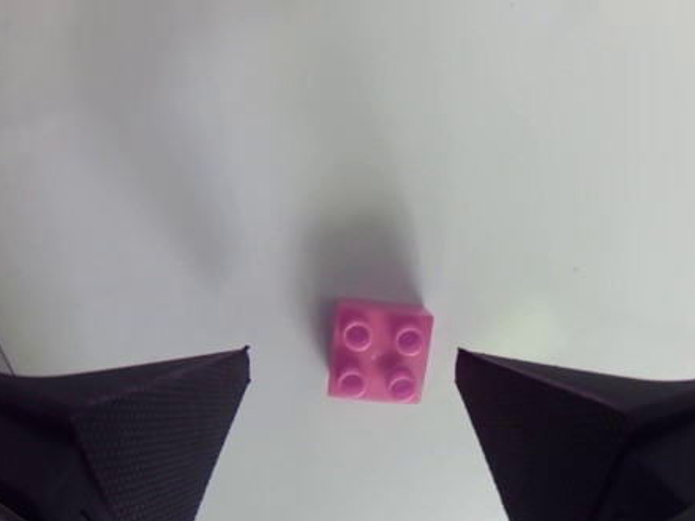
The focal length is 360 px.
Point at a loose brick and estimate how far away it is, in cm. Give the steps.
Location: (379, 351)
Opposite edges: (330, 346), (427, 355)
Apparent size = √((427 − 330)² + (355 − 346)²) = 97 px
Physical size ≈ 3.1 cm
Depth = focal length × physical size ÷ apparent size = 360 × 3.1 ÷ 97 = 11.5 cm
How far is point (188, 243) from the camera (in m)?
0.130
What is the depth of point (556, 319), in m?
0.130
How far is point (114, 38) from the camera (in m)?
0.125
